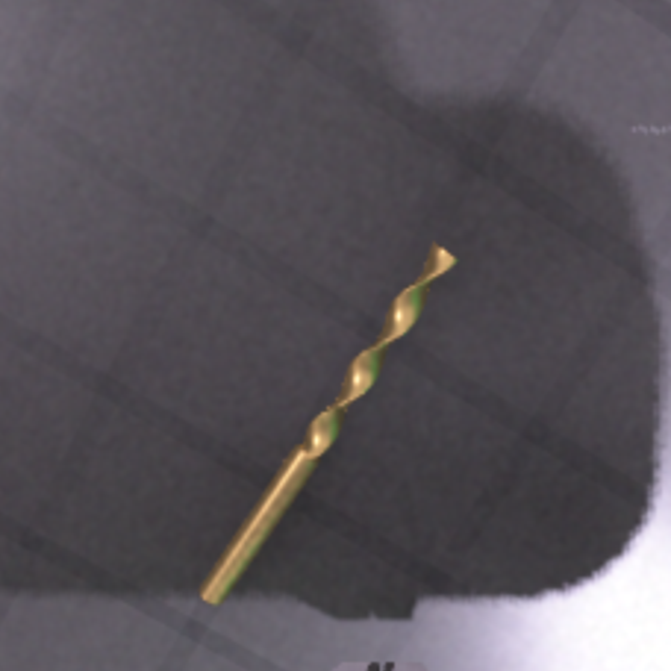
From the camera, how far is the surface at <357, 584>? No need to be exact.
~7 inches
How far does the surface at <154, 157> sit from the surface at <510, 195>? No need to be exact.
~2 inches
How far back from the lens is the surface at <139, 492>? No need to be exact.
~7 inches
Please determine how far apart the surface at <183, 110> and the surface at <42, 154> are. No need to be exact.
~1 inch
